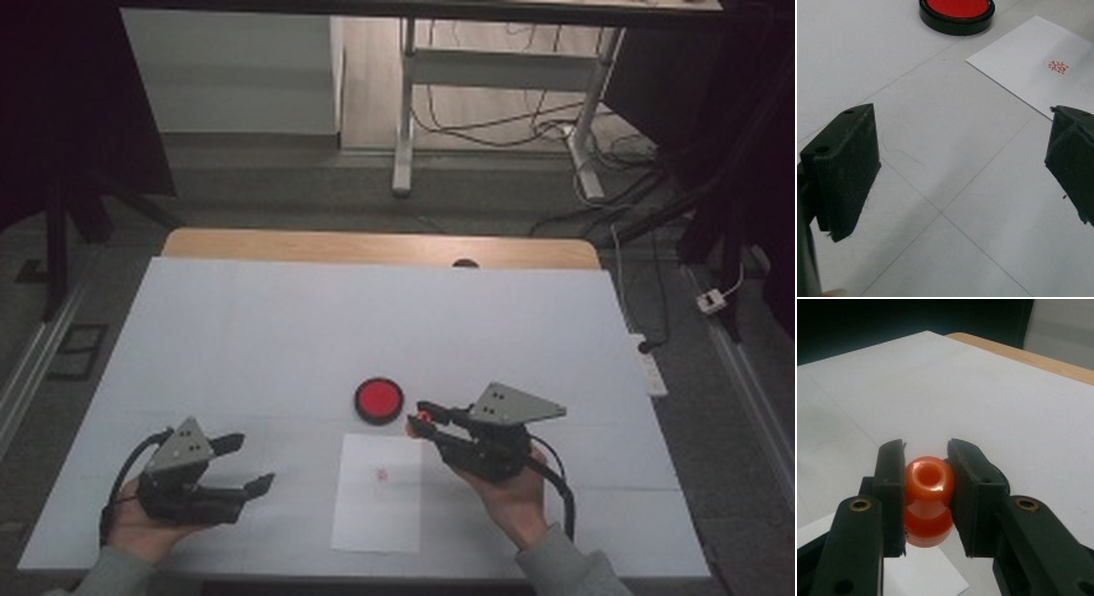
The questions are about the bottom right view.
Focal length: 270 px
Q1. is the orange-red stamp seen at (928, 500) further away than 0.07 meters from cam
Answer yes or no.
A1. Yes.

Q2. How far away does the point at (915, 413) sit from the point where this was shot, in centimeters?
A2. About 33.5 centimeters.

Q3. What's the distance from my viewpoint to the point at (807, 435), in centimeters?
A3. About 29.2 centimeters.

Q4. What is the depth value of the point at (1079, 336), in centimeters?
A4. About 156.9 centimeters.

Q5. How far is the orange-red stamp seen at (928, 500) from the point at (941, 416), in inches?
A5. About 9.8 inches.

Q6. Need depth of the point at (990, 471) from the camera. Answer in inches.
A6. About 3.3 inches.

